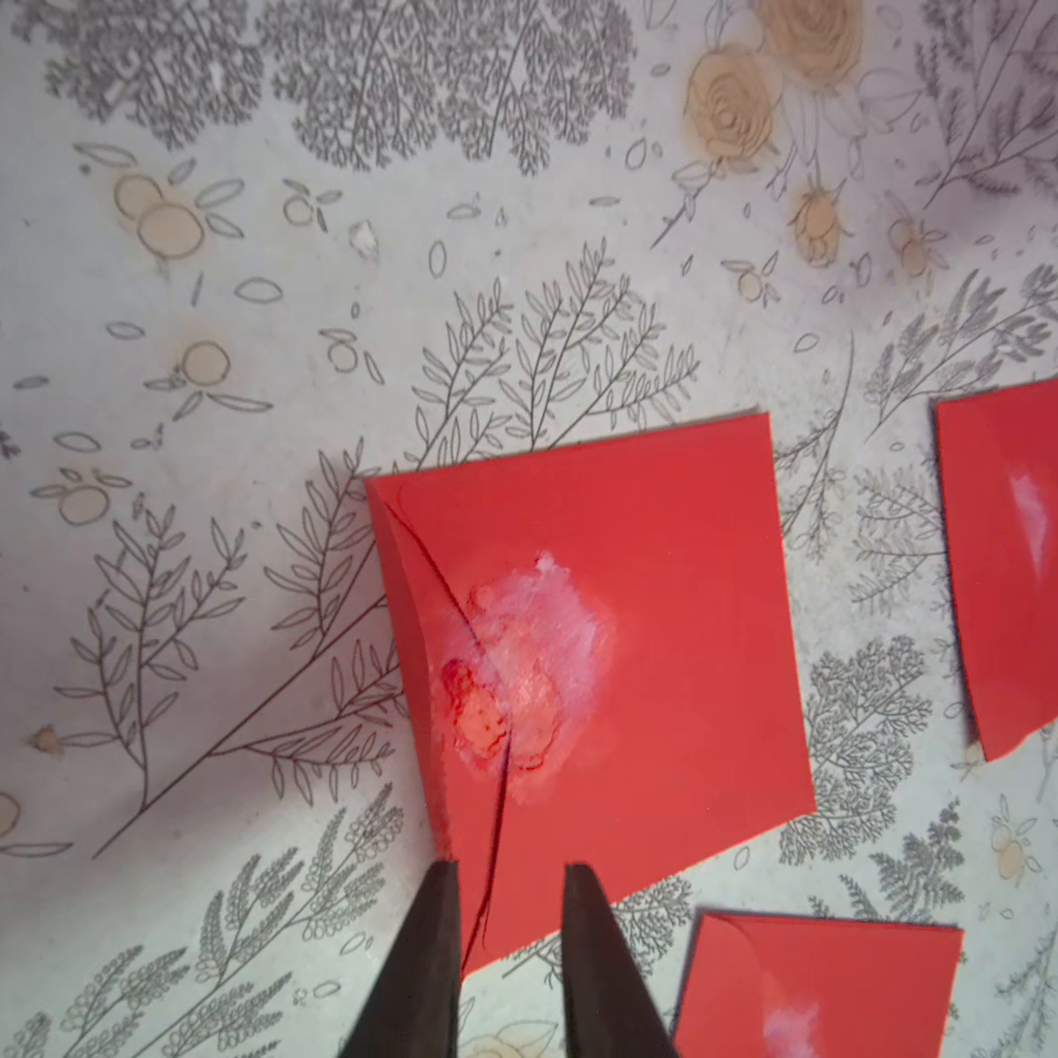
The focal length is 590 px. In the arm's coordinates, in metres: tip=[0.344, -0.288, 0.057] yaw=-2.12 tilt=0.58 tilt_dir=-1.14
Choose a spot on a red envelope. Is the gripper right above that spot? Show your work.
Red envelope: at (580, 570)
Where the gripper would land: (472, 797)
Error right in the picture ≈ 0.026 m
Error up in the picture ≈ 0.046 m
Picture right, in the arm's axes = (cos(yaw), sin(yaw)) = (cos(-2.12), sin(-2.12)) = (-0.522, -0.853)
Picture up, in the arm's axes = (-sin(yaw), cos(yaw)) = (0.853, -0.522)
Move = error right * picture right + error up * picture up = 0.026 * (-0.522, -0.853) + 0.046 * (0.853, -0.522) = (0.026, -0.046) m
Target = tip + move = (0.344, -0.288) + (0.026, -0.046) = (0.370, -0.334) m
Length of the move = sqrt(0.026^2 + (-0.046)^2) = 0.053 m
Lined up (within 0.02 m)? 0.053 >= 0.02, so no
